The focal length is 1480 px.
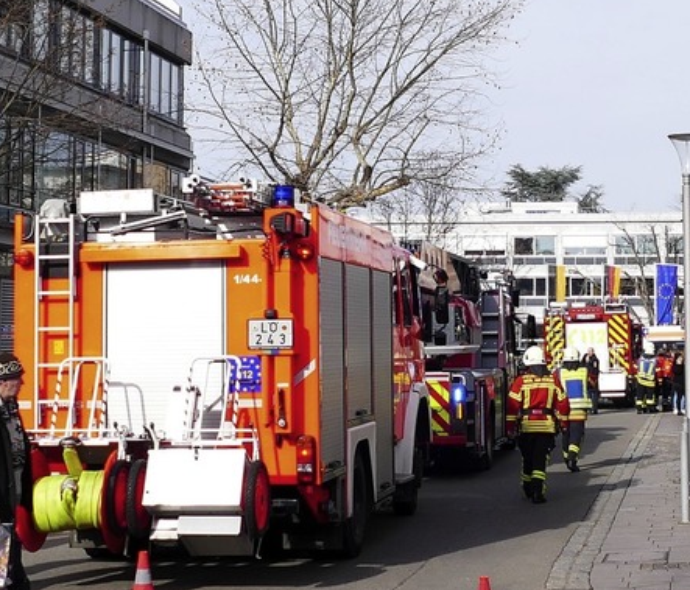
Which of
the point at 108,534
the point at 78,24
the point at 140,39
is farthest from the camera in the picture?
the point at 140,39

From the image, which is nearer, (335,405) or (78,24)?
(335,405)

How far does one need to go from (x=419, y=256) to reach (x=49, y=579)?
862 centimetres

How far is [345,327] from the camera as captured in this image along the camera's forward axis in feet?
41.7

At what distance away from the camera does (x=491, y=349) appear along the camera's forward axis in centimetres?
2605

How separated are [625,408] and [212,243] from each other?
3416cm

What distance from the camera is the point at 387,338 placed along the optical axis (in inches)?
577

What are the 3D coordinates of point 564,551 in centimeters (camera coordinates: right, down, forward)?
(200, 234, 1350)

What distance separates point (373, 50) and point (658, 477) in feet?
38.7

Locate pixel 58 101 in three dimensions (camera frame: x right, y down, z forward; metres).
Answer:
(-4.12, -2.78, 21.18)

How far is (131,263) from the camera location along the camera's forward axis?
39.4 ft

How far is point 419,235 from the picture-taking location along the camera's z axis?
58.6 meters

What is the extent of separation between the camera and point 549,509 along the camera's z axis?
678 inches

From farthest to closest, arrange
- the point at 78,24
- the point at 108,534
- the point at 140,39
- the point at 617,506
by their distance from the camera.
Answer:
the point at 140,39 > the point at 78,24 > the point at 617,506 > the point at 108,534

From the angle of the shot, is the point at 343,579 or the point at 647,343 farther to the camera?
the point at 647,343

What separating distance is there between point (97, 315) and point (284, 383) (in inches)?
67.5

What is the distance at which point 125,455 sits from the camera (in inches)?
448

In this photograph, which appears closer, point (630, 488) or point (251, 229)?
point (251, 229)

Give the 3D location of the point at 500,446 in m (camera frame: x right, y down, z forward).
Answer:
(2.72, 2.64, 25.84)

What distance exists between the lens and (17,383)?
10.5 m

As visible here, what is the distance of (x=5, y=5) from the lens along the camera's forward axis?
2173 cm

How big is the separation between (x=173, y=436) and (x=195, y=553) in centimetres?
96

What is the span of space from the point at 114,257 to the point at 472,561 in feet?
13.8
